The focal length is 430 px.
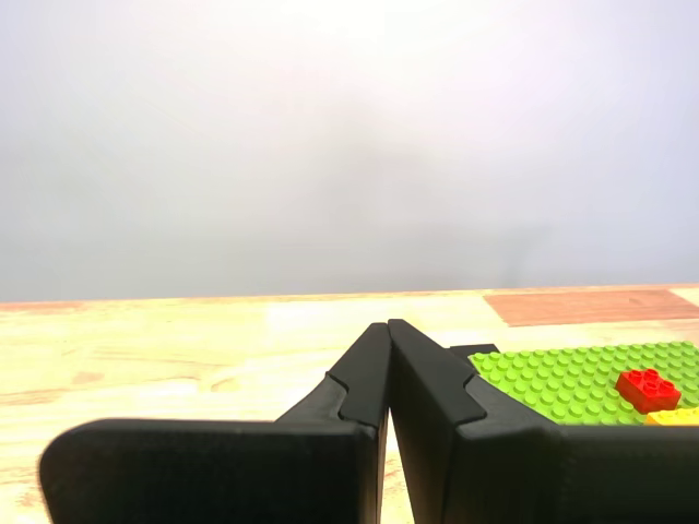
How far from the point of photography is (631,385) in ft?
1.189

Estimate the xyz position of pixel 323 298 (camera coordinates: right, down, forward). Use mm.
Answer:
(-27, 45, 516)

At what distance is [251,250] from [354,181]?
294 mm

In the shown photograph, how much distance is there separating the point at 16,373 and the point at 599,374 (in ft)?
1.716

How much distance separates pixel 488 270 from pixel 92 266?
993mm

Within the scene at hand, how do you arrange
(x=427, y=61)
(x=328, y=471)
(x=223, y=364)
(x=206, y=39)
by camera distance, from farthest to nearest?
1. (x=427, y=61)
2. (x=206, y=39)
3. (x=223, y=364)
4. (x=328, y=471)

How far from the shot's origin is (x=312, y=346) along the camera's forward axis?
42.2 centimetres

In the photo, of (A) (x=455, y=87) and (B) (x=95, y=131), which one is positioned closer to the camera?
(B) (x=95, y=131)

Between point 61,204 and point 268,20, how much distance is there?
0.591 metres

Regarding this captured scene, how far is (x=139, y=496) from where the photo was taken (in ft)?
0.120

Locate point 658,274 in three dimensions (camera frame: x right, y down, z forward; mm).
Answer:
(916, 40, 1250)

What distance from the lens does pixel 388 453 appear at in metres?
0.308

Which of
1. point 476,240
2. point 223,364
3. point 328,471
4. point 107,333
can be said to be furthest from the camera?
point 476,240

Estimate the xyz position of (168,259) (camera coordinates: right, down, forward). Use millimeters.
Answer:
(-416, -4, 1005)

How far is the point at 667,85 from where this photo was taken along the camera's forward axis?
103.5 centimetres

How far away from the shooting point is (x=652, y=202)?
1.159m

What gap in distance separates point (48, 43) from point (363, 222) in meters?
0.729

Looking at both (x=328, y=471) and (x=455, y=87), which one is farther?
(x=455, y=87)

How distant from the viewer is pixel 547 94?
3.274 feet

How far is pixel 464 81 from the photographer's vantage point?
37.67 inches

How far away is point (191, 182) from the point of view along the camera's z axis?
0.948m

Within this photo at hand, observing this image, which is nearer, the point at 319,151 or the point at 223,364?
the point at 223,364

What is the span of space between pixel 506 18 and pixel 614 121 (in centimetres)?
39.0
